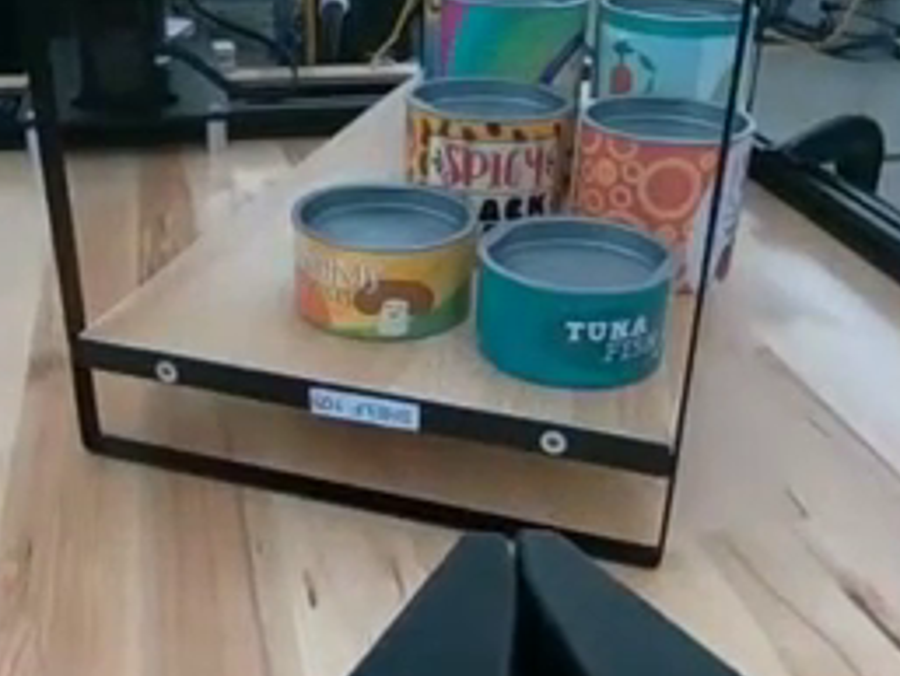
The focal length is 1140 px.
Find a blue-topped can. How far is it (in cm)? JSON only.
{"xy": [576, 274], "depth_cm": 37.6}
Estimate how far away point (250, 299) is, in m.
0.421
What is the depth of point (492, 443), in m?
0.360
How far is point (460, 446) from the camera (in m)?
0.402
